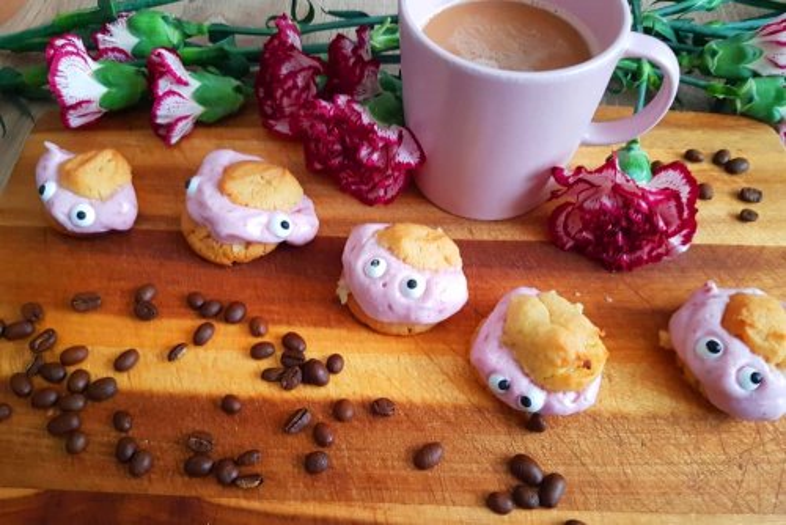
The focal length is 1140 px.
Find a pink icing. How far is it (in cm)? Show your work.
Position in the image: (242, 216)
Endpoints: (189, 184), (312, 239)
Apparent size = √((312 − 189)² + (239 − 184)²) = 135 px
Actual size ≈ 5.7 cm
Distance = focal length × actual size ÷ apparent size = 1140 × 5.7 ÷ 135 = 48.1 cm
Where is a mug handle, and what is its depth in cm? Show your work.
Position in the image: (653, 107)
Endpoints: (612, 143), (667, 46)
Apparent size = √((667 − 612)² + (143 − 46)²) = 112 px
Actual size ≈ 4.8 cm
Distance = focal length × actual size ÷ apparent size = 1140 × 4.8 ÷ 112 = 48.9 cm
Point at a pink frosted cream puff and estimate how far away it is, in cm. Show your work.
Position in the image: (244, 209)
Endpoints: (186, 205), (315, 212)
Apparent size = √((315 − 186)² + (212 − 205)²) = 129 px
Actual size ≈ 5.5 cm
Distance = focal length × actual size ÷ apparent size = 1140 × 5.5 ÷ 129 = 48.6 cm
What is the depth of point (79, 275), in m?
0.49
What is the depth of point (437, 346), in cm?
47.4
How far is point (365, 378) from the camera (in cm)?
46.5
